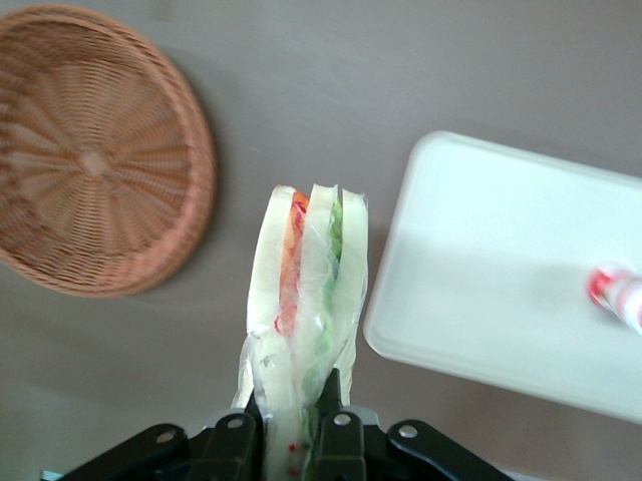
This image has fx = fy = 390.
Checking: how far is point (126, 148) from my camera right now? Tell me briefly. I'd say 43.5 cm.
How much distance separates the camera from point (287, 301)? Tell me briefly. I'd say 14.6 cm.
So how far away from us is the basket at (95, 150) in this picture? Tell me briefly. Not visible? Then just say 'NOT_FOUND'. 43.9 cm.
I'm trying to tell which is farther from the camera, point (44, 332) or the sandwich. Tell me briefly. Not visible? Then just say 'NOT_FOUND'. Point (44, 332) sits farther back.
